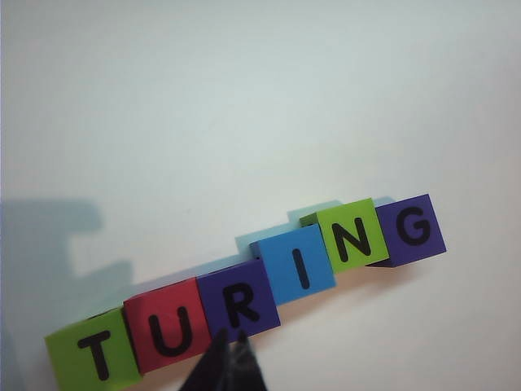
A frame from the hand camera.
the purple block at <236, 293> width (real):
49 mm
